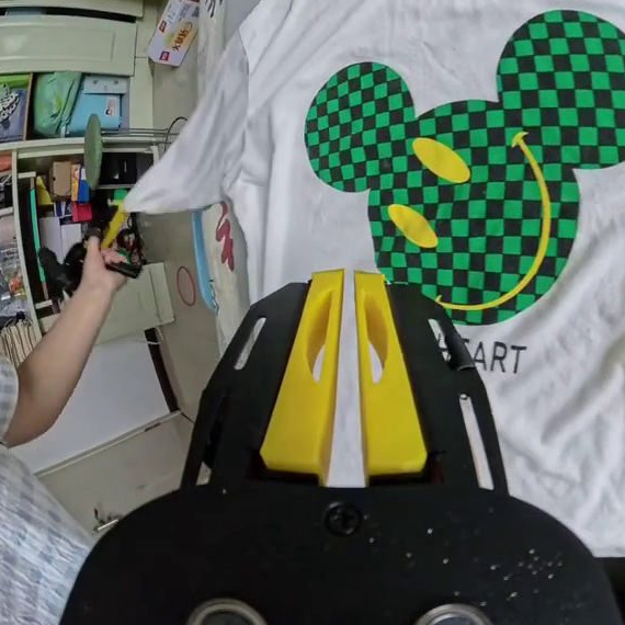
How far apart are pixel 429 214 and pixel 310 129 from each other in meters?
0.168

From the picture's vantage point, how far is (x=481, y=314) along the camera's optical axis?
0.237 m

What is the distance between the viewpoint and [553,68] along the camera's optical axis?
0.136 metres

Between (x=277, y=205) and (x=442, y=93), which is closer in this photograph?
(x=442, y=93)

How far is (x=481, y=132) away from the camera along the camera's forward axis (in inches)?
7.59

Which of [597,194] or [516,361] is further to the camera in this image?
[516,361]

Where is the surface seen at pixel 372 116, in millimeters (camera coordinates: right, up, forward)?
(54, 186, 253)

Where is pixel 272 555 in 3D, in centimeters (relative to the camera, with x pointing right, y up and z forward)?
(-0.8, -4.1, 4.4)

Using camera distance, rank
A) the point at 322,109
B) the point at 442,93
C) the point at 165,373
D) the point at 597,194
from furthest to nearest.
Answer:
the point at 165,373 > the point at 322,109 > the point at 442,93 > the point at 597,194

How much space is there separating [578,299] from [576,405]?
0.092 meters

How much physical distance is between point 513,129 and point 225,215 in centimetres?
44.1

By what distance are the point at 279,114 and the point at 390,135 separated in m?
0.158

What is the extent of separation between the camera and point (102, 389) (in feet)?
7.782

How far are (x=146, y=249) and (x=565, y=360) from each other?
291.1 centimetres

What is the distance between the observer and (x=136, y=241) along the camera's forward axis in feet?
8.348

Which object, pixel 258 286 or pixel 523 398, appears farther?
pixel 258 286

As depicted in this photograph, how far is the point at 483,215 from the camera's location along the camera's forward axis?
214mm

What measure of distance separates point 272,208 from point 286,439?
34.1cm

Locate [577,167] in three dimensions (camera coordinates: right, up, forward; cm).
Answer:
(18.8, 10.1, 15.2)

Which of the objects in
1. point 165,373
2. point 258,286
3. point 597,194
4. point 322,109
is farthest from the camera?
point 165,373

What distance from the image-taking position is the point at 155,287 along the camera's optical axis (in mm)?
2269

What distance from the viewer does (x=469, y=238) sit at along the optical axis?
22.7 cm

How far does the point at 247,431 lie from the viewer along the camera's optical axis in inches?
2.71
